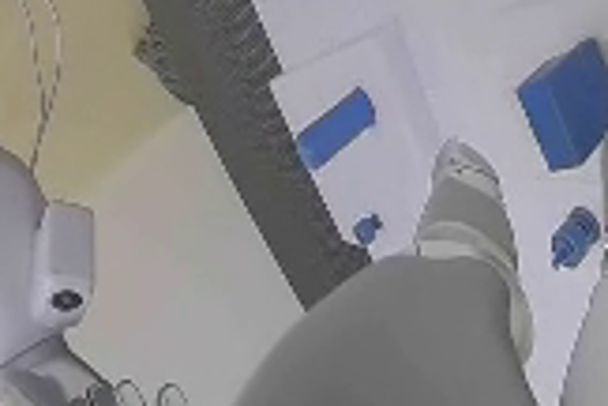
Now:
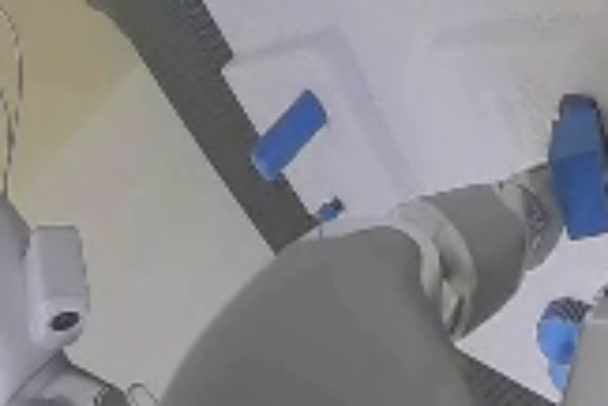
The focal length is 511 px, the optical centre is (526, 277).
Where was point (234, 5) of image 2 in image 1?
[291, 5]
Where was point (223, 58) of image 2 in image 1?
[270, 71]
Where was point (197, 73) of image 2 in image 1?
[241, 98]
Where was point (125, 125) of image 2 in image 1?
[161, 171]
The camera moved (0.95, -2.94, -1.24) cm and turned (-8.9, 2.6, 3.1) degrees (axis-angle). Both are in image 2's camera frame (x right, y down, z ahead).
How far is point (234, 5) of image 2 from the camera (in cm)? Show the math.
In image 1: (291, 5)
Lens distortion: too large to triangulate
Depth by eye ≈ 23.7 cm
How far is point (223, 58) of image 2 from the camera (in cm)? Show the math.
In image 1: (270, 71)
Lens distortion: too large to triangulate
Depth by eye ≈ 30.7 cm
